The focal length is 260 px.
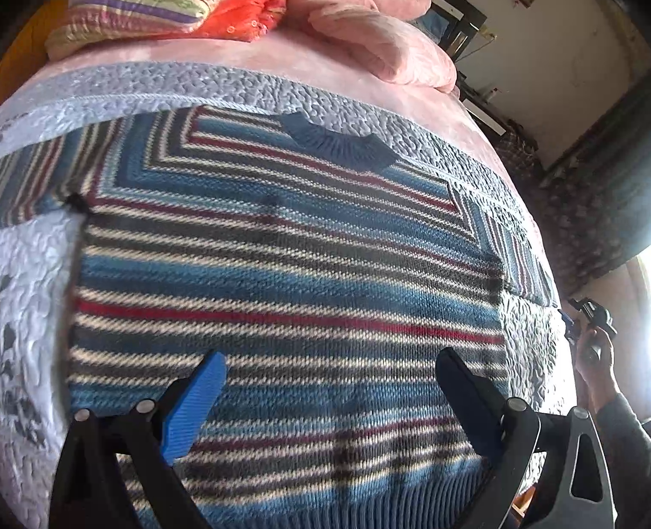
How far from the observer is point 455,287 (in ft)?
1.015

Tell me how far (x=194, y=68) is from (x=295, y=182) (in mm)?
349

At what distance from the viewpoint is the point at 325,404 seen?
19.5cm

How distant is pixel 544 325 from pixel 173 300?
2.150 feet

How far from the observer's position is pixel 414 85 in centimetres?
66.9

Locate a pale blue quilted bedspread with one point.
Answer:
[27, 283]

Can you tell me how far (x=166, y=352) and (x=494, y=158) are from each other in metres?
1.030

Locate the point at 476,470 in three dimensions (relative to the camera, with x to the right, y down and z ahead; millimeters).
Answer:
(185, 251, 205)

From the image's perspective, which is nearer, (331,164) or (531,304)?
(331,164)

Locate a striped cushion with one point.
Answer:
(130, 15)

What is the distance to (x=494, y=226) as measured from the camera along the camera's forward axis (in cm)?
44.6

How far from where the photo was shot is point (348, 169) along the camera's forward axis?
0.331m

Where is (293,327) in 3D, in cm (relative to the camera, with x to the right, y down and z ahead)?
(-2.7, 5.2, 21.3)

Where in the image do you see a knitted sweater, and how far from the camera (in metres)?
(287, 258), 0.240 metres

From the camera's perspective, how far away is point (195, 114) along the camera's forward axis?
27.0 centimetres

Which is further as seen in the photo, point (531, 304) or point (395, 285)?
point (531, 304)

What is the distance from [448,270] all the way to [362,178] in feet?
0.546

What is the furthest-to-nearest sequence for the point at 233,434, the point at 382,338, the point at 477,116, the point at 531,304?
the point at 477,116 > the point at 531,304 > the point at 382,338 > the point at 233,434

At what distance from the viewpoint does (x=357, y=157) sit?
352 millimetres

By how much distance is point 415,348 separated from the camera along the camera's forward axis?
25.3cm
